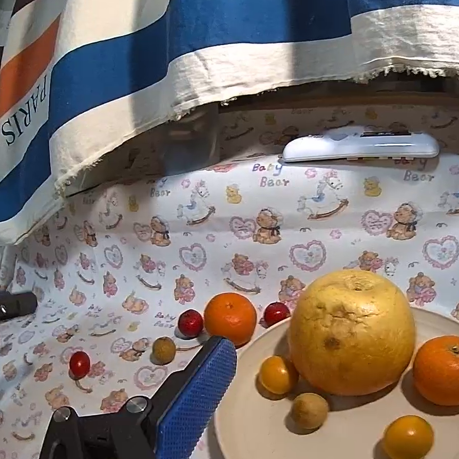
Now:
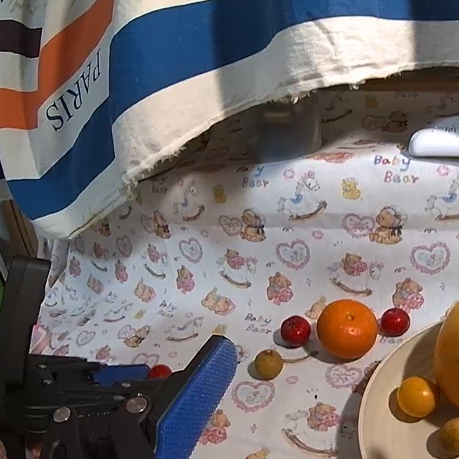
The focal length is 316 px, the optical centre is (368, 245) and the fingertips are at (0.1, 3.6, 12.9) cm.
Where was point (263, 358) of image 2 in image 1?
[158, 344]
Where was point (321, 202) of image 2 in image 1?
[210, 207]
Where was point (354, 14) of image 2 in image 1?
[226, 42]
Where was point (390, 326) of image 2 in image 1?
[270, 318]
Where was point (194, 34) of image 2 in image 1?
[114, 64]
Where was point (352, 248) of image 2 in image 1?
[239, 249]
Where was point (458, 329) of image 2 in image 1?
[299, 306]
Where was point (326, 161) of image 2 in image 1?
[215, 171]
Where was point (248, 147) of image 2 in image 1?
[160, 162]
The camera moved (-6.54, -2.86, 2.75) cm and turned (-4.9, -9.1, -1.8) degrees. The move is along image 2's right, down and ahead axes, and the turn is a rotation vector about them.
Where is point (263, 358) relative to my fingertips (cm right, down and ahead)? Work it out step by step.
Same point in image 1: (158, 344)
Lens distortion: too large to triangulate
Depth by eye ≈ 22.6 cm
Right of the camera ≈ -8.2 cm
Down from the camera ≈ 8.8 cm
From the fingertips = (right, down, depth) − fingertips = (-8.2, 8.8, 22.6) − (0.1, 3.6, 12.9) = (-8.3, 5.2, 9.7) cm
If I closed now, would that point be between the fingertips? no
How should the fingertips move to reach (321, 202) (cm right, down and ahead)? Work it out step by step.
Same point in image 1: (210, 207)
Lens distortion: too large to triangulate
Depth by eye ≈ 26.9 cm
Right of the camera ≈ -4.1 cm
Down from the camera ≈ -3.8 cm
From the fingertips = (right, down, depth) − fingertips = (-4.1, -3.8, 26.9) − (0.1, 3.6, 12.9) = (-4.2, -7.4, 14.0) cm
If I closed now, would that point be between the fingertips? no
